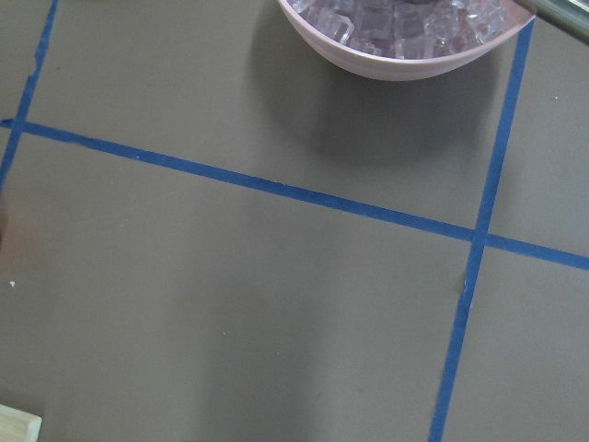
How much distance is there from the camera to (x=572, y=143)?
339mm

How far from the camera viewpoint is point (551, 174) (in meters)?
0.338

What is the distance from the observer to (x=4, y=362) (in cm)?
35.4

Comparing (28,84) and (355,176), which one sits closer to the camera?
(355,176)

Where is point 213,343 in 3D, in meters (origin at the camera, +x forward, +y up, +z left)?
(0.344, -0.100, 0.066)

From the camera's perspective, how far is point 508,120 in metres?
0.344

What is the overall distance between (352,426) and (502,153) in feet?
0.811

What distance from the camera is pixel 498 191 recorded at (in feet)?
1.115

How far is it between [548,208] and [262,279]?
0.234 metres

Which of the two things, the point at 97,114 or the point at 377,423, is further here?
the point at 97,114

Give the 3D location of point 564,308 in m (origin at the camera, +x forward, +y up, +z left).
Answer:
(0.329, -0.069, -0.209)

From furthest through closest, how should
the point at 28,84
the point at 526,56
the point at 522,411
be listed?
the point at 28,84 > the point at 526,56 > the point at 522,411

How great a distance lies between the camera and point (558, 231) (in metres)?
0.334

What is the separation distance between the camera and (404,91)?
351 mm

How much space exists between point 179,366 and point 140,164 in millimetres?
170

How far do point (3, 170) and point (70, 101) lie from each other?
8.4cm

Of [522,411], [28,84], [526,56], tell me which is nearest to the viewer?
[522,411]

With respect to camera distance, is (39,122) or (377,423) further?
(39,122)

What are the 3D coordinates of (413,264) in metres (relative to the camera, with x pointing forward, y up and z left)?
(0.339, -0.036, -0.094)

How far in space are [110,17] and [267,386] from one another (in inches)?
13.50

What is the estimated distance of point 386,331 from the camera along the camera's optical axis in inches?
13.23

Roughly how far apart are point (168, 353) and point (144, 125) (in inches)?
7.53

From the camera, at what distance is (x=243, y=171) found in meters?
0.355
